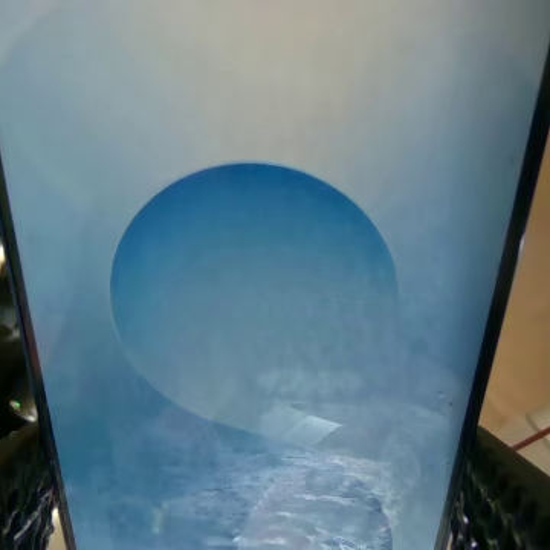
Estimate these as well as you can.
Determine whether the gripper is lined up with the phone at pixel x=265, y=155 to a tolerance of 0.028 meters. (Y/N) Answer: N
